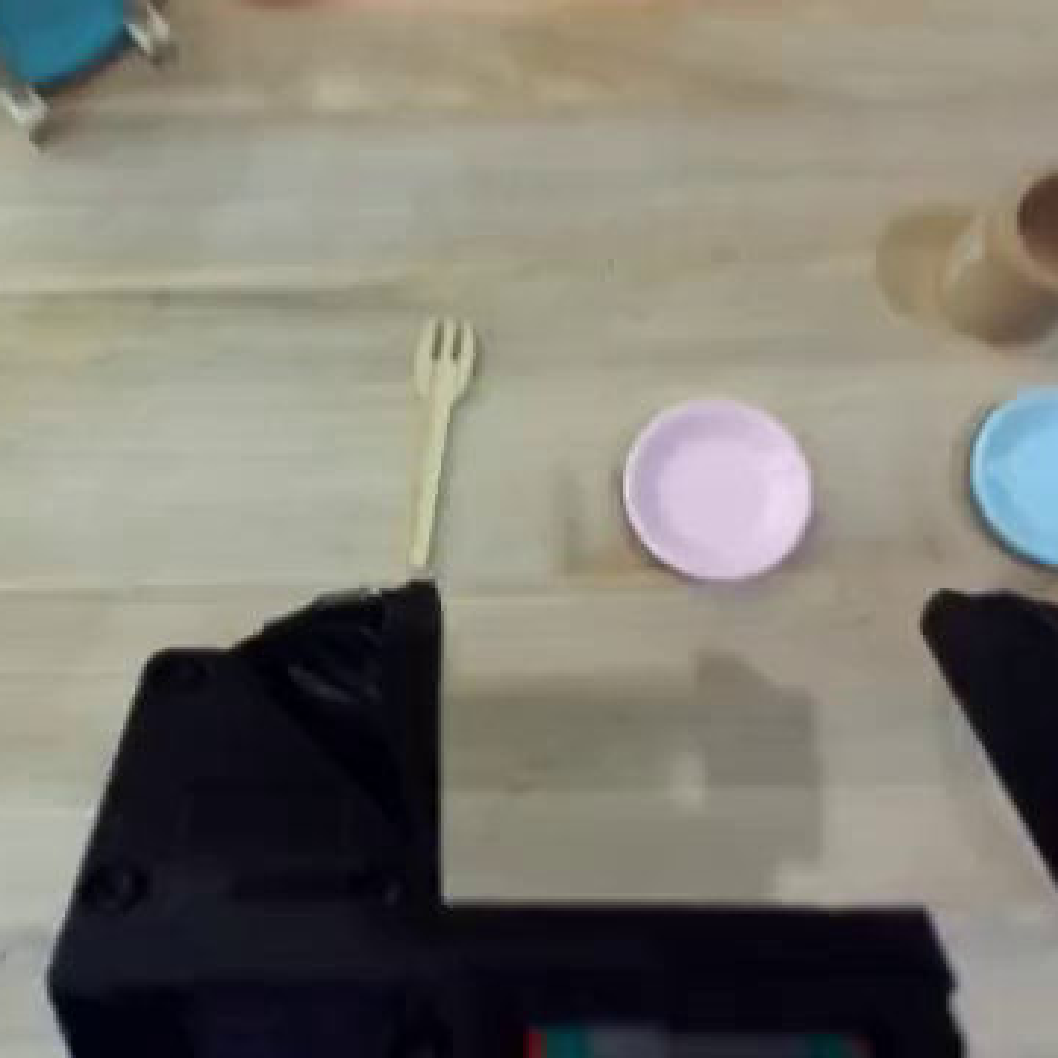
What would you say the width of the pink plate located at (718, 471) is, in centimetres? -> 8 centimetres or so.
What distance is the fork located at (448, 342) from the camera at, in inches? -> Depth: 19 inches.
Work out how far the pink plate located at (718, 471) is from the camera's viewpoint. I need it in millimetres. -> Depth: 459 millimetres.
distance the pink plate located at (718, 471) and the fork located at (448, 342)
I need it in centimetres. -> About 13 centimetres apart.
